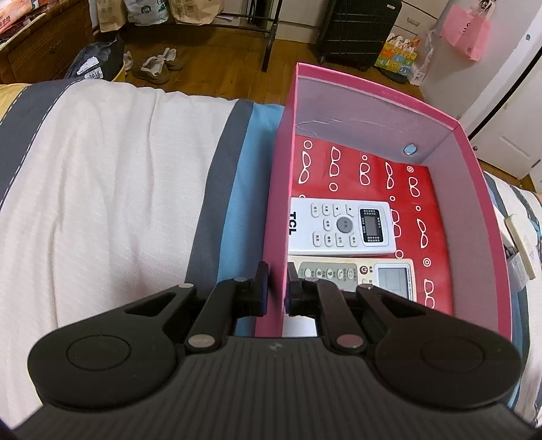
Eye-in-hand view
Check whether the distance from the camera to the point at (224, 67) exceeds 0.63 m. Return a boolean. true
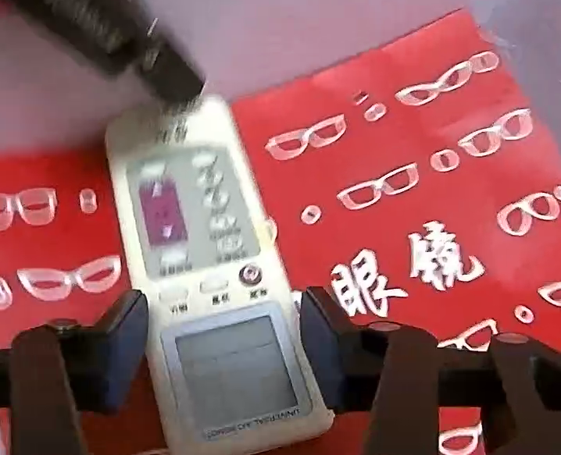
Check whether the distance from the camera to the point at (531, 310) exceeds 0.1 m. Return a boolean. true
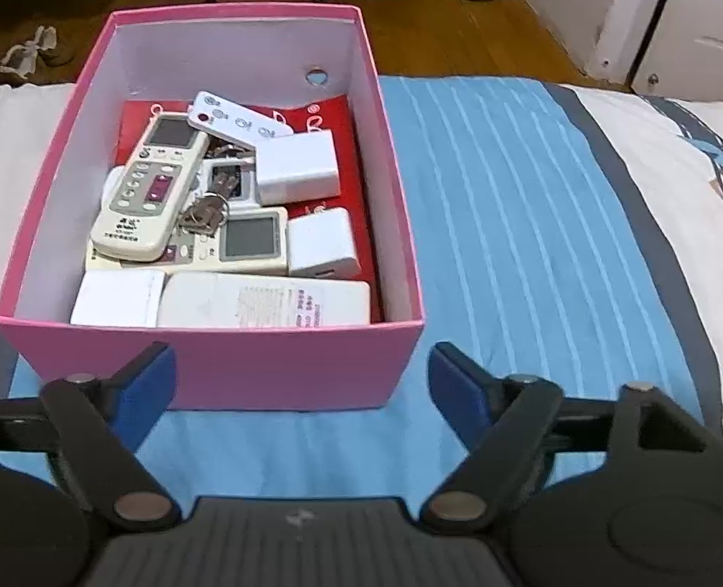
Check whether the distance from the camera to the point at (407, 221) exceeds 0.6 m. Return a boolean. false
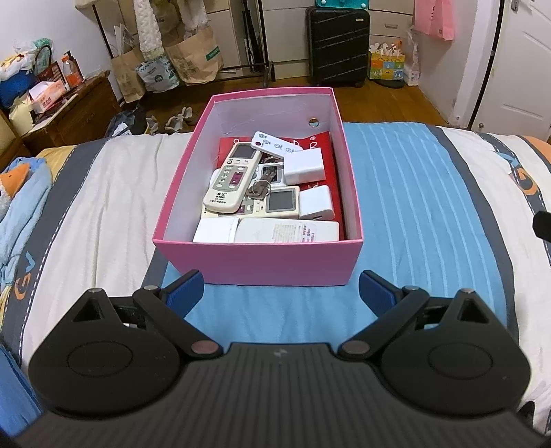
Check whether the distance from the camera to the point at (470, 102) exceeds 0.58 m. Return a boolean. true
